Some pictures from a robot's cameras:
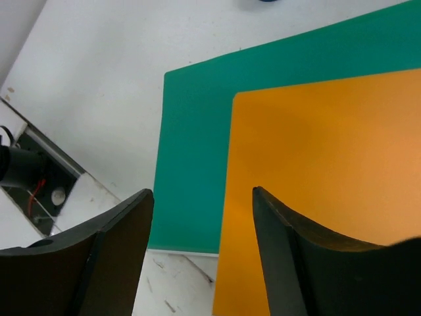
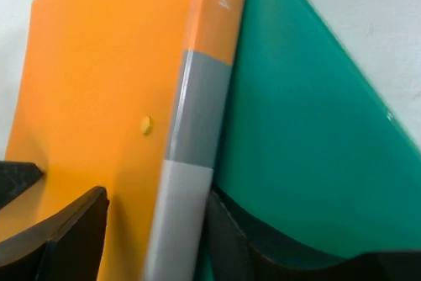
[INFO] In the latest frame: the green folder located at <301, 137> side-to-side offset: right 5.2 centimetres
